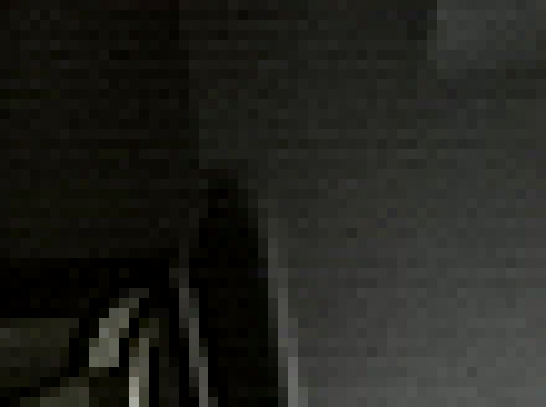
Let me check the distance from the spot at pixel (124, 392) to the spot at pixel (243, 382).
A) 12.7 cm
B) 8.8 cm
B
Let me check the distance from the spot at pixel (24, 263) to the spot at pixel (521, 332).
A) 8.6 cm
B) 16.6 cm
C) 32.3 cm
C
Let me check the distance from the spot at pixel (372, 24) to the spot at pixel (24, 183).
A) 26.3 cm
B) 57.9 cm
A
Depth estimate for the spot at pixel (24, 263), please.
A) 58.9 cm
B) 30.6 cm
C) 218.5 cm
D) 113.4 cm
A
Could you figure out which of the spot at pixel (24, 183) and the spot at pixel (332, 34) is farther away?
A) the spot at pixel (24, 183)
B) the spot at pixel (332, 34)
A
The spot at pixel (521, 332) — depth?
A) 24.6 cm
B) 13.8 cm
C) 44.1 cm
C
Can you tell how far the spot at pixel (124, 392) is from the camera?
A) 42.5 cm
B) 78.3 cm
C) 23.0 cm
A
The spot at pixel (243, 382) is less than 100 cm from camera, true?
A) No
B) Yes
B
